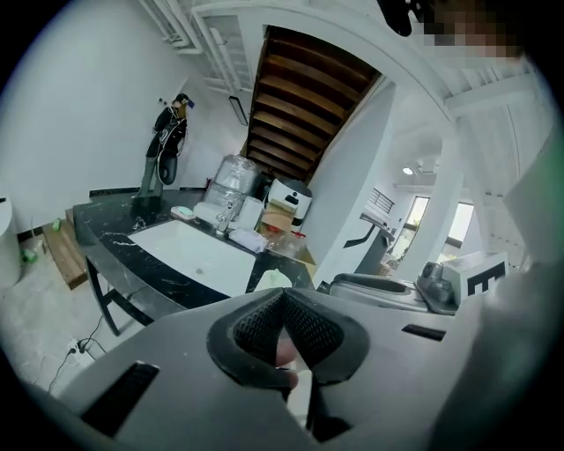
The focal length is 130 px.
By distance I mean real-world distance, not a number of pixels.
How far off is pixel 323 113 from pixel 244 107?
2.145 m

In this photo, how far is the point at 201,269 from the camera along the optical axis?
36.8 centimetres

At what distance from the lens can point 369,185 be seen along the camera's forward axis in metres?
0.912

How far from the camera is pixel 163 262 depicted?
300 mm

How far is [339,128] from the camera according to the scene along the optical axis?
1610 mm

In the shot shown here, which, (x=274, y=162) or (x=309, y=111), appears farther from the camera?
(x=274, y=162)

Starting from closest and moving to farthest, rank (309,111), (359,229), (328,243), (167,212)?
(167,212)
(328,243)
(359,229)
(309,111)

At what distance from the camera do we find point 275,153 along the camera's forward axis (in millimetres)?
2321

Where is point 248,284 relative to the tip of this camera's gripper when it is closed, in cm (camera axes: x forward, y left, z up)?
(30.0, 12.0, -14.7)

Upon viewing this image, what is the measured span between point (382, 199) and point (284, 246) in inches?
196.71

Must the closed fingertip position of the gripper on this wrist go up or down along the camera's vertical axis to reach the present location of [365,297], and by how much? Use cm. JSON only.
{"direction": "down", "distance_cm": 2.0}

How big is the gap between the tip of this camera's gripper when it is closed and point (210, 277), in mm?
351

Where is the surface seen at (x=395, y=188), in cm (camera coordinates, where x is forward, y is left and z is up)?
(387.8, -409.0, 128.6)

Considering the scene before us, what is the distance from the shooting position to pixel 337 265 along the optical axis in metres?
1.293

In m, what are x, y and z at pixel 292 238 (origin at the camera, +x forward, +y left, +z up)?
(1.406, -0.107, -0.148)

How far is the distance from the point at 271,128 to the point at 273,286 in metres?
2.372

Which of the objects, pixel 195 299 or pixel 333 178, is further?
pixel 333 178

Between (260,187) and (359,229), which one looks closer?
(359,229)

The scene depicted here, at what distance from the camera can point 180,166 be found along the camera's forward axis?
2466mm

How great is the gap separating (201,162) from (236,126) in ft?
4.828

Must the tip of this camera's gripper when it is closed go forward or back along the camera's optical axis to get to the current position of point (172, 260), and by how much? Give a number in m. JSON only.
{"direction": "forward", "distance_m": 0.223}

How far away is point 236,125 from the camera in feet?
10.558

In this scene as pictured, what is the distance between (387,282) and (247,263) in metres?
0.489

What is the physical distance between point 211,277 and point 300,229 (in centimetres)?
160.6

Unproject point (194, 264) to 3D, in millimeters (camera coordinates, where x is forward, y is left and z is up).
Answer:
(373, 282, -130)

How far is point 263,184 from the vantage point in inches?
94.72

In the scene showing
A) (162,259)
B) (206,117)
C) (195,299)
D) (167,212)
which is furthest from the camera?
(206,117)
